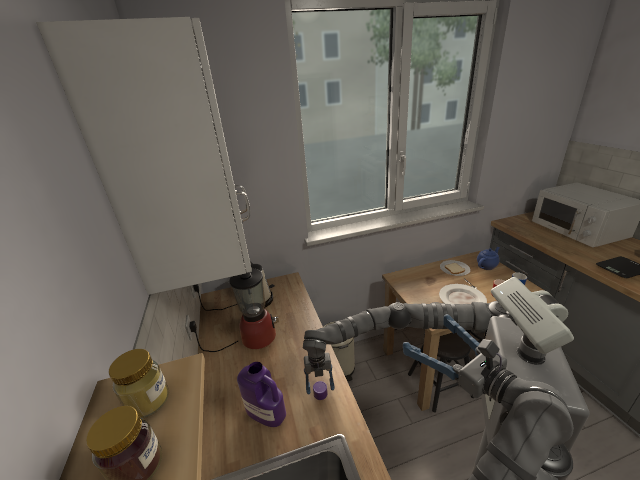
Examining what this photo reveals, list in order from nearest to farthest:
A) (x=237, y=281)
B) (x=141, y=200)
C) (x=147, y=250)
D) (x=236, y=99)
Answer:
(x=141, y=200) → (x=147, y=250) → (x=237, y=281) → (x=236, y=99)

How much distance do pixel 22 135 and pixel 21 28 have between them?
245 millimetres

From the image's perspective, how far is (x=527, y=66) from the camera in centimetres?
204.0

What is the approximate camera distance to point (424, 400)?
2059 mm

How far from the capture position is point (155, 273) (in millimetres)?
974

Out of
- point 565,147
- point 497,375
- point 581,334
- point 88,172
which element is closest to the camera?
point 497,375

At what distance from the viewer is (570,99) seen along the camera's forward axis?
2.254 metres

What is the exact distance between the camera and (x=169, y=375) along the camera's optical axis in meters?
0.616

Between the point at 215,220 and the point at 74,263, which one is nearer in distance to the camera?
the point at 74,263

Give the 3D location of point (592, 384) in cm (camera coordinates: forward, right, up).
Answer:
(202.6, 176.2, -93.4)

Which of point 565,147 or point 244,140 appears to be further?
point 565,147

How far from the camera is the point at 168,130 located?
0.817 m

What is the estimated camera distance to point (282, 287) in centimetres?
192.6

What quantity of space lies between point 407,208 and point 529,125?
3.407 ft

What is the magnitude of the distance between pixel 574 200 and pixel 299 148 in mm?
1870

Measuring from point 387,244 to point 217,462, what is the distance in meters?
1.692

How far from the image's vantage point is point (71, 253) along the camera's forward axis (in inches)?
24.37

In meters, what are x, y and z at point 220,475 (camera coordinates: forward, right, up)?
(1.031, -0.327, -0.775)

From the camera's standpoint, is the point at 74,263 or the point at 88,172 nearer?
the point at 74,263

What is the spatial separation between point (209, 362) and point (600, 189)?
9.163 feet

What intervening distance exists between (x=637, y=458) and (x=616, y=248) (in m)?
1.220

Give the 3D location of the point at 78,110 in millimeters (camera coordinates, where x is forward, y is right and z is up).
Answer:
(745, -574, 308)

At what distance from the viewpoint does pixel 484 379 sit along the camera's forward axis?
1.985ft
